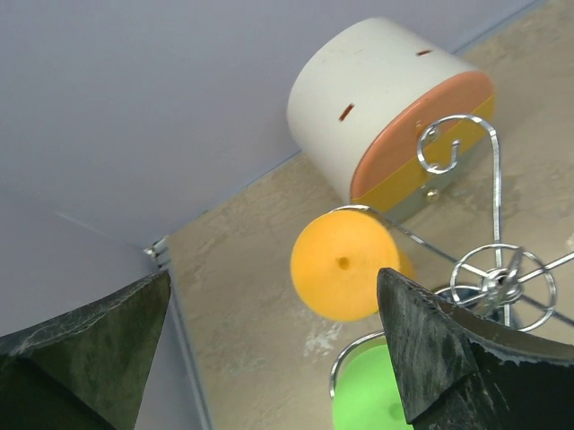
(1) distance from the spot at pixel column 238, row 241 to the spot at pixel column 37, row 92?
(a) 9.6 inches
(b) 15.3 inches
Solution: b
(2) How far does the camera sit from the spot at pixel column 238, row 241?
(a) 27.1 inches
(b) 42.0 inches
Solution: a
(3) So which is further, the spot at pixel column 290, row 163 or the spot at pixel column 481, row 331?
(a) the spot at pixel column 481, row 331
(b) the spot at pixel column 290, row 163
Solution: b
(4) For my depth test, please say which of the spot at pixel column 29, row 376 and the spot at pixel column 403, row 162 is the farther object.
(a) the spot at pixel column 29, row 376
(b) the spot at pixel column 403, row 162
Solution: b
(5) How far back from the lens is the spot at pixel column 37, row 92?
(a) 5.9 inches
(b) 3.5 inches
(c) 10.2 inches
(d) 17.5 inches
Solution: d
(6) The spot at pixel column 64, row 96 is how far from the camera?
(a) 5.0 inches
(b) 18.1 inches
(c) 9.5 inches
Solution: b
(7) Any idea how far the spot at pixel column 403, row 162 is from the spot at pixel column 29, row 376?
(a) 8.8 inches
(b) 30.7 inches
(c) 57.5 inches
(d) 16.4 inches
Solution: d
